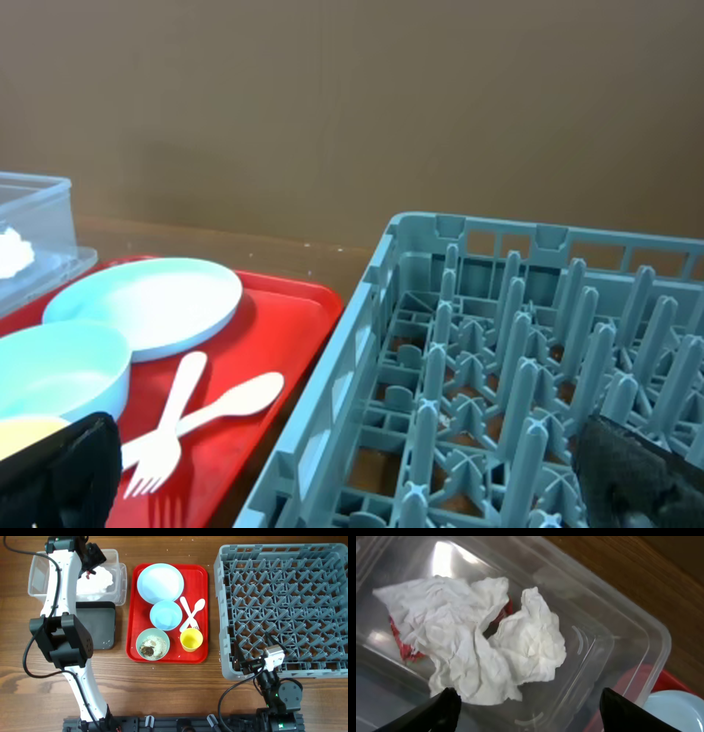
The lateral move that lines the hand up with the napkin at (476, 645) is 2in to the left.
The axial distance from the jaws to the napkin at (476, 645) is 4in.
